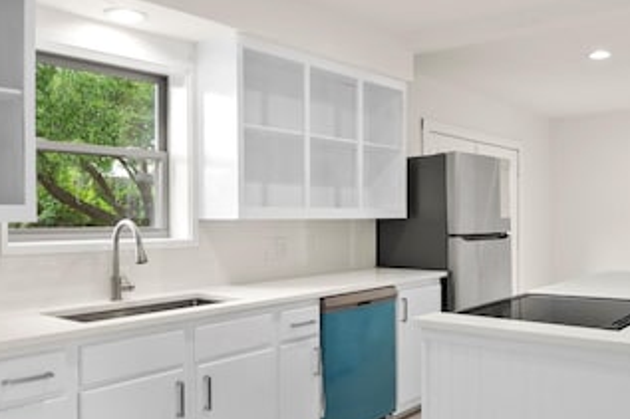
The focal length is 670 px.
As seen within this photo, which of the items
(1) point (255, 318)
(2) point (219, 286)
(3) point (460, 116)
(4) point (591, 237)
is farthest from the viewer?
(4) point (591, 237)

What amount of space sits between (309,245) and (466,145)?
211 centimetres

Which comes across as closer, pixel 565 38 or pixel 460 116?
pixel 565 38

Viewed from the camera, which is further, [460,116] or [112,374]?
[460,116]

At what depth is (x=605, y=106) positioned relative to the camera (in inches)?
254

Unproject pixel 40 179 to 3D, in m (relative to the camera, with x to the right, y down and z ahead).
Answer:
(-1.18, -0.11, 3.24)

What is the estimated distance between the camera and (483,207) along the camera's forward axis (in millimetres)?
4523

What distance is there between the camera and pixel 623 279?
10.3 ft

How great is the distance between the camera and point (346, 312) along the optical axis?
3.53 m

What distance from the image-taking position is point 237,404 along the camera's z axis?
9.77ft

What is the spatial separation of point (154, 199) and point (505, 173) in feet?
12.4

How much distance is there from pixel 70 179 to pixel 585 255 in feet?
17.5

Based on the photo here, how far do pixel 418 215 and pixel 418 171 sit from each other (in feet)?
0.96

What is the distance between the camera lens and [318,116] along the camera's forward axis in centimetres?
413

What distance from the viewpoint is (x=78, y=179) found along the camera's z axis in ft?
11.1

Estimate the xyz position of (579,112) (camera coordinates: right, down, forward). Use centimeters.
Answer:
(273, -101, 680)

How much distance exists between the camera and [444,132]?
537cm

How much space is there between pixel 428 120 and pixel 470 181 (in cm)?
97

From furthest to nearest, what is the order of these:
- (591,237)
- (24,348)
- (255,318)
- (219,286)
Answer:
(591,237) > (219,286) > (255,318) > (24,348)

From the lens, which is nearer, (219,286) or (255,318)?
(255,318)

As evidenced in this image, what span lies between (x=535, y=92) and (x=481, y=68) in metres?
1.01

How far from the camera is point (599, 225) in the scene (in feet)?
22.2

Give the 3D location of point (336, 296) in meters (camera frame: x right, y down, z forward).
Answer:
(0.12, 0.45, 3.49)
